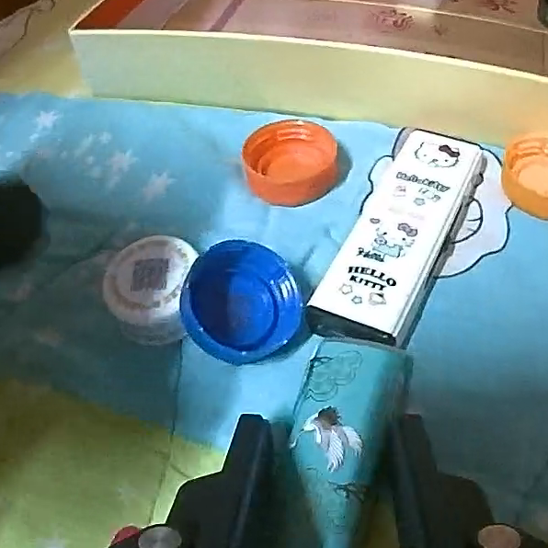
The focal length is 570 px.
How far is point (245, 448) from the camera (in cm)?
10.5
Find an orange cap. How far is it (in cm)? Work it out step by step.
Position in the image: (291, 159)
Opposite edges: (243, 162), (337, 162)
Span in pixels = 337 - 243 = 94 px
True span: about 3.0 cm
Depth = focal length * true span / span in pixels = 570 * 3.0 / 94 = 18.2 cm
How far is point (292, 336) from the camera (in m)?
0.141
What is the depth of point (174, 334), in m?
0.149
